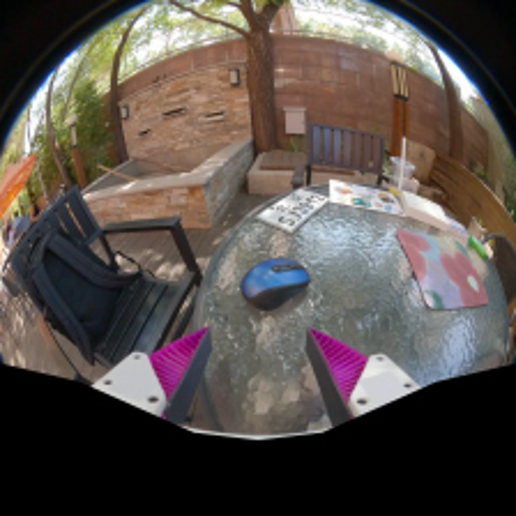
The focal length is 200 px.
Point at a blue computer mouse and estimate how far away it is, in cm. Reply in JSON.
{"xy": [270, 284], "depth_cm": 23.7}
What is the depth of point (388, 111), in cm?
203.3
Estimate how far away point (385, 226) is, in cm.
36.6
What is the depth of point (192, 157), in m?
3.02
